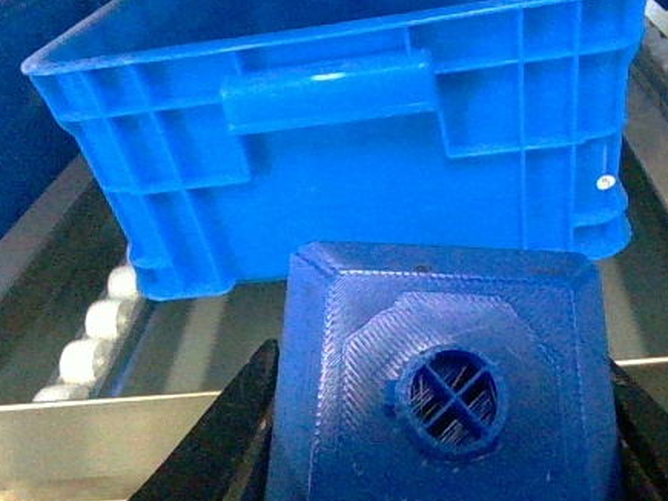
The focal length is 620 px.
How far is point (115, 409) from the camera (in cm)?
31.8
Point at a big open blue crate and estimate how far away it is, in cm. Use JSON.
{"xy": [341, 54], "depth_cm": 29.0}
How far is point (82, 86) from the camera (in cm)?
30.8
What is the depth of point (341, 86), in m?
0.28
